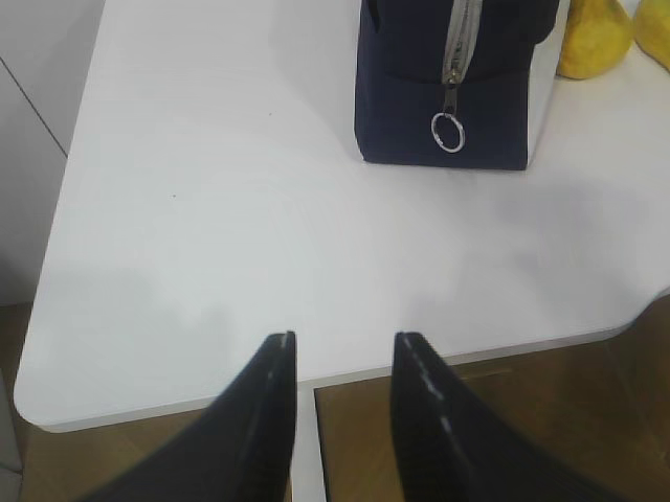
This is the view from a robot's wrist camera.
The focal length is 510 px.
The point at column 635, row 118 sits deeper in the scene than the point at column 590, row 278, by 83mm.
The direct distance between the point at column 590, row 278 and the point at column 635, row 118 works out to 174mm.
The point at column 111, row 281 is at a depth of 379mm.
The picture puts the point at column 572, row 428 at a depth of 1044mm.
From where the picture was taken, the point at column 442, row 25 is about 319mm away.
